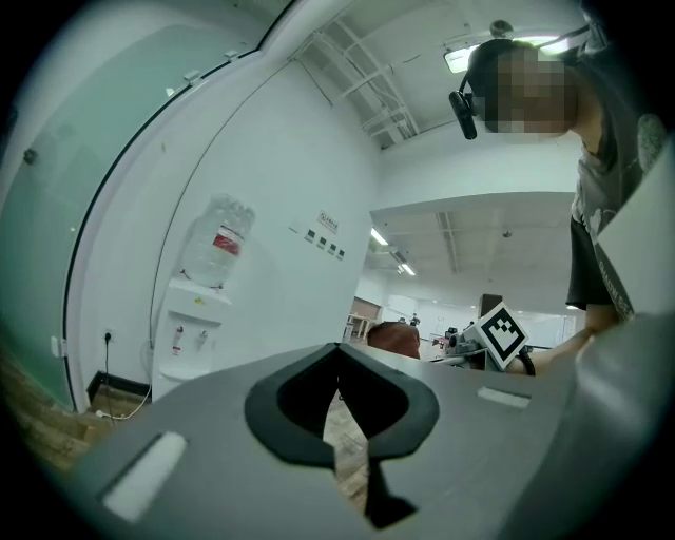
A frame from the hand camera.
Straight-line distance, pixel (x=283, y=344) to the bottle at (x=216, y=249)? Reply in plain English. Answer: It comes to 89 centimetres.
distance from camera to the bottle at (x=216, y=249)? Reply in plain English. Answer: Depth: 62 centimetres.
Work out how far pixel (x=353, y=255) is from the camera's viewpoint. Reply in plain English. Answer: That's 168 centimetres.
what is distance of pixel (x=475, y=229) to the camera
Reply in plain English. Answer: Roughly 288 centimetres.
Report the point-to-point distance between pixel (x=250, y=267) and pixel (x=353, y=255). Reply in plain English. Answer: They're about 104 centimetres apart.
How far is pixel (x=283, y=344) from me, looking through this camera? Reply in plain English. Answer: The depth is 116 centimetres.
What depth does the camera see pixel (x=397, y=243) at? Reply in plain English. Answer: About 451 centimetres.
